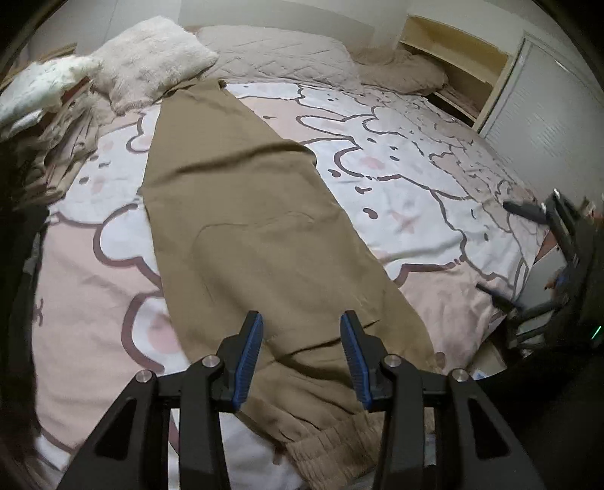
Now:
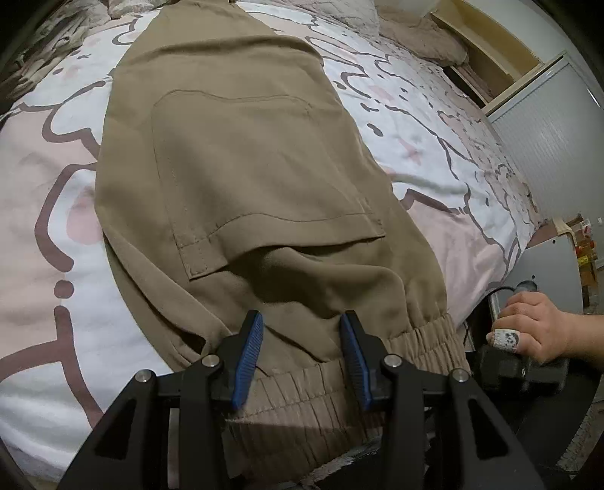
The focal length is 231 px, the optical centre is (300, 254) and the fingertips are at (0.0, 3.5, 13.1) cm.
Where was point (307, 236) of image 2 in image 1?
[322, 337]
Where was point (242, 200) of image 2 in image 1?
[273, 321]
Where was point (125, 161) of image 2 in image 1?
[182, 291]
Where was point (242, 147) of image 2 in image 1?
[268, 274]
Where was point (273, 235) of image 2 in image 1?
[298, 343]
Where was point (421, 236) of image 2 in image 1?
[412, 310]
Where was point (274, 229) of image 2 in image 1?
[298, 339]
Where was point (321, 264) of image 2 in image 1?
[334, 354]
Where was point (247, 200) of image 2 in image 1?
[277, 320]
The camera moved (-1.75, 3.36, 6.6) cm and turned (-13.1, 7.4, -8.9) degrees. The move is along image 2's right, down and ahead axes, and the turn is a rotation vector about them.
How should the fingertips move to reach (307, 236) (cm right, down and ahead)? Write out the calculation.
Same point in image 1: (322, 337)
Lens distortion: too large to triangulate
Depth by eye ~ 12.8 cm
Right of the camera = (x - centre x) * depth / focal length = (307 - 300) * 12.8 / 231 = 0.4 cm
Down from the camera = (y - centre y) * depth / focal length = (236 - 254) * 12.8 / 231 = -1.0 cm
From the fingertips = (right, down, depth) - fingertips = (0.4, -1.0, 12.8) - (0.0, 3.5, 13.1) = (0.4, -4.5, -0.3) cm
If I closed now, would that point be between the fingertips? no
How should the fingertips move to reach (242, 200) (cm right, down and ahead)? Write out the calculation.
Same point in image 1: (273, 321)
Lens distortion: small
With the camera's turn undone = (273, 321) rotated by (13.1, -7.4, 8.9) degrees = (238, 260)
Disparity in y = 260 - 200 = 60 px
Pixels from centre = 260 - 254 = 6 px
Depth = (focal length * move down - pixels from centre * move ahead) / disparity = (231 * 3.36 - 6 * 6.6) / 60 = (776.16 - 39.6) / 60 = 736.56 / 60 = 12.3 cm
Right of the camera ~ -3.2 cm
Down from the camera ~ -3.0 cm
From the fingertips = (right, down, depth) - fingertips = (-3.2, -3.0, 12.3) - (0.0, 3.5, 13.1) = (-3.2, -6.5, -0.8) cm
If I closed now, would that point be between the fingertips? no
